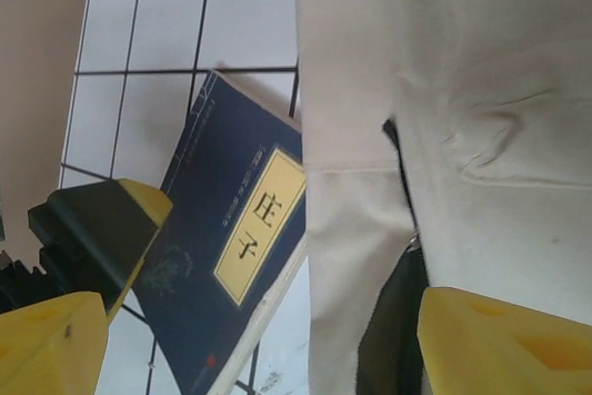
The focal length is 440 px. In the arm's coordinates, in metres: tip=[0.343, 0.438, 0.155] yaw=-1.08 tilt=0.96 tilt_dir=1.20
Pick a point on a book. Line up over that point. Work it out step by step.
Book: pixel (226, 254)
Going straight down, the gripper lands at: (444, 278)
Offset right in the picture ≈ -0.140 m
Offset up in the picture ≈ 0.009 m
Picture right, in the arm's axes = (cos(yaw), sin(yaw)) = (cos(-1.08), sin(-1.08)) = (0.471, -0.882)
Picture up, in the arm's axes = (-sin(yaw), cos(yaw)) = (0.882, 0.471)
Move = offset right * picture right + offset up * picture up = -0.140 * (0.471, -0.882) + 0.009 * (0.882, 0.471) = (-0.058, 0.128) m
Goal = tip + move = (0.343, 0.438) + (-0.058, 0.128) = (0.285, 0.566) m
Distance to move = sqrt((-0.058)^2 + 0.128^2) = 0.141 m
Lined up already (within 0.02 m)? 0.141 >= 0.02, so no
